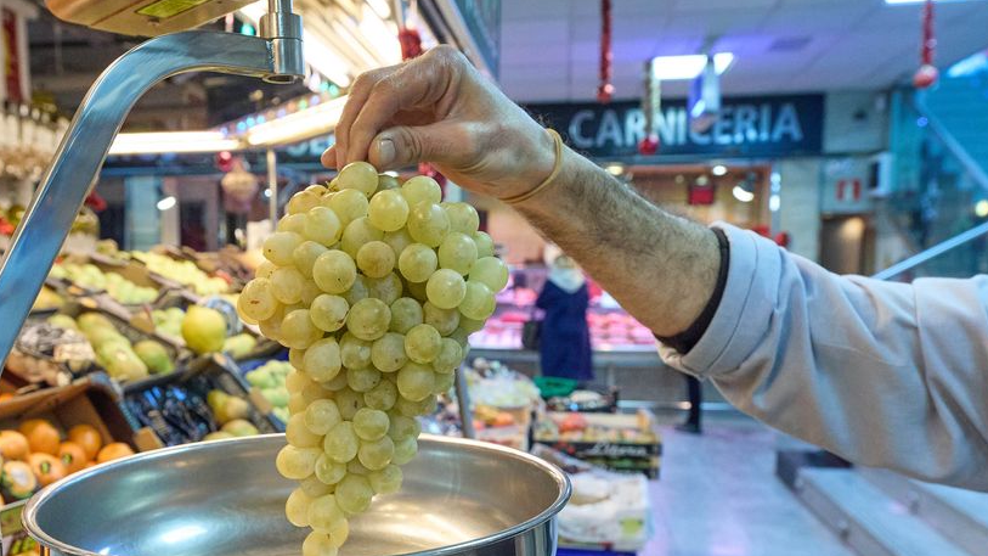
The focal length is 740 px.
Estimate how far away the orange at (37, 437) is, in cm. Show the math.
Endpoints: (21, 432), (59, 432)
Real size: about 9.2 cm
Apparent size = 59 - 21 = 38 px
Depth = focal length * real size / apparent size = 740 * 9.2 / 38 = 179.2 cm
